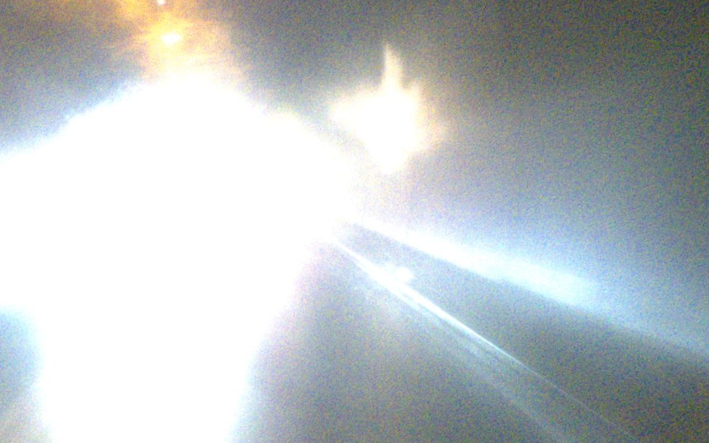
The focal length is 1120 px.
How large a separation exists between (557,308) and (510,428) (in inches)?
230

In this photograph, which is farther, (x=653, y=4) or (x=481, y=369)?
(x=653, y=4)

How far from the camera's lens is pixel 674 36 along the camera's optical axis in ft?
32.1

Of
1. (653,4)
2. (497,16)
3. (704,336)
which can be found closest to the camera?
(704,336)

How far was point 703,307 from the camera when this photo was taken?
9.07 metres

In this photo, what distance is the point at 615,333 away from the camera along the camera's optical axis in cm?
1058

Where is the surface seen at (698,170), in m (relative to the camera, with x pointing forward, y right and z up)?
(9.48, 2.84, 0.41)

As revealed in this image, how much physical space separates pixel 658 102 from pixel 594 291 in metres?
2.23

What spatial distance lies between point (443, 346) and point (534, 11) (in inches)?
200

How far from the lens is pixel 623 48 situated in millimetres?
11357

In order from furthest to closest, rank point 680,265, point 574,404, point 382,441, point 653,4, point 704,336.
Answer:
point 653,4 → point 680,265 → point 704,336 → point 574,404 → point 382,441

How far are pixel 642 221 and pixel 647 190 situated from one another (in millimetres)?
340

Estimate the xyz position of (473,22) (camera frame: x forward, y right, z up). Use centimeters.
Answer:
(1736, 183, 293)

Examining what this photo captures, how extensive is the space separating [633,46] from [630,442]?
5.12 metres

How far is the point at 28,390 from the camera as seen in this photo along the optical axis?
7881 millimetres

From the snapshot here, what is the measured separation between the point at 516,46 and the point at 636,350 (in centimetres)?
627

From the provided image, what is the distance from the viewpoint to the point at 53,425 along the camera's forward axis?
7029 millimetres

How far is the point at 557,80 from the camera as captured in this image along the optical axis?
1352 centimetres

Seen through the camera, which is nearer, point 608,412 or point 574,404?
point 608,412

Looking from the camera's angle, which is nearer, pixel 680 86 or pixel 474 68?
pixel 680 86

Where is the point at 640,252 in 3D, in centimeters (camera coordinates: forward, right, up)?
(1087, 272, -27)

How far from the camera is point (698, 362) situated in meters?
8.87

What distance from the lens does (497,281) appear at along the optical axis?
53.0 feet
